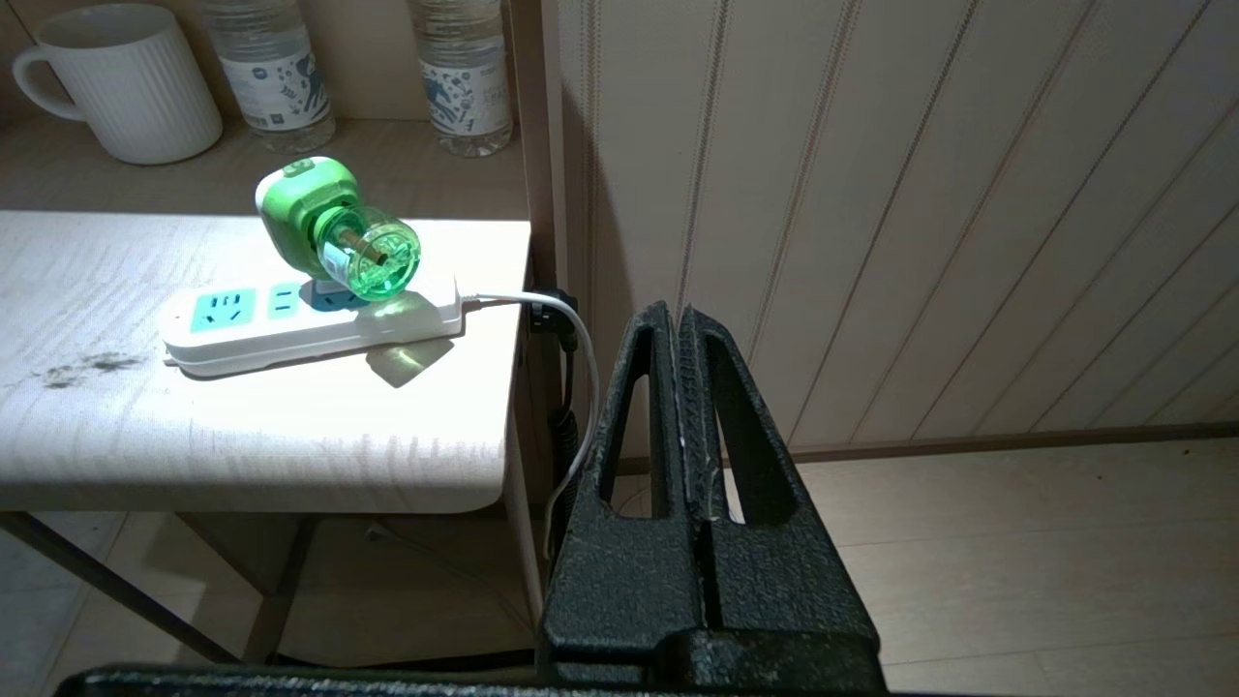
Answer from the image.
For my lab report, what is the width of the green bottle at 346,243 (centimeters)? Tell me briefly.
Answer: Roughly 5 cm.
